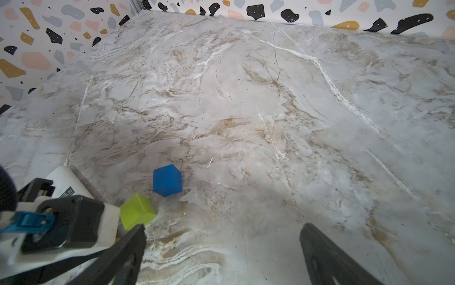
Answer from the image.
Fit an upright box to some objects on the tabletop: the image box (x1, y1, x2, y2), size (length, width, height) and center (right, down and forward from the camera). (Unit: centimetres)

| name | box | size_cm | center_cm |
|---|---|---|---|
| blue cube | [153, 164, 182, 197] | [3.2, 3.0, 3.0] | [-8.4, 5.3, 23.1] |

